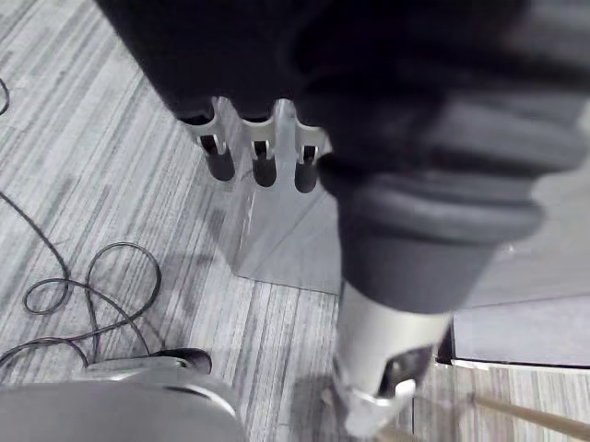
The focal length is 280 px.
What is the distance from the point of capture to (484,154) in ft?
0.182

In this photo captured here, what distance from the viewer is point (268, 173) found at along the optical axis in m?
0.185

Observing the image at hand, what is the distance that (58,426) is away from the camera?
18.7 cm

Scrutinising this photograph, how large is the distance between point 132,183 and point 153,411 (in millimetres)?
531

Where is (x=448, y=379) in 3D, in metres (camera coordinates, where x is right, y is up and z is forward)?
(0.355, -0.357, 0.672)

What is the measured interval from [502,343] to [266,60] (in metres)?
0.690

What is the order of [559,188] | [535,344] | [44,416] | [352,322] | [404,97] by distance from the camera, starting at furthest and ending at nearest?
[535,344], [44,416], [559,188], [352,322], [404,97]

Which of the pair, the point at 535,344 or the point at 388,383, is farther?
the point at 535,344

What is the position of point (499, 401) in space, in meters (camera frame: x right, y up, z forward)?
(0.484, -0.416, 0.678)

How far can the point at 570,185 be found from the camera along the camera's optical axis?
0.151m

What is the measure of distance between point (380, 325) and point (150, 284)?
0.569 meters

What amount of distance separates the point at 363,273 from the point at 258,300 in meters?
0.557

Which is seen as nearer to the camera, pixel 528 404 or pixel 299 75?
pixel 299 75

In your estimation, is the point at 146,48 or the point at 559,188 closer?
the point at 146,48

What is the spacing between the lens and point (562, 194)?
15.9 cm

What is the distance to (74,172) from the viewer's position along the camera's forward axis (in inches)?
23.01

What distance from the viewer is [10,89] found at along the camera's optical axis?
1.980 feet

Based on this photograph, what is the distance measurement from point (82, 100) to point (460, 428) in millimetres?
1153

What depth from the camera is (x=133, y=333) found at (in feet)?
1.711

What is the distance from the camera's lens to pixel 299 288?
636 millimetres

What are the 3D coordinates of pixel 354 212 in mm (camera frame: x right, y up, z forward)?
(13, 5, 67)

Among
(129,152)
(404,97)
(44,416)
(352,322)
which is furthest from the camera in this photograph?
(129,152)

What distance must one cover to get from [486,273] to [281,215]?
0.877 feet
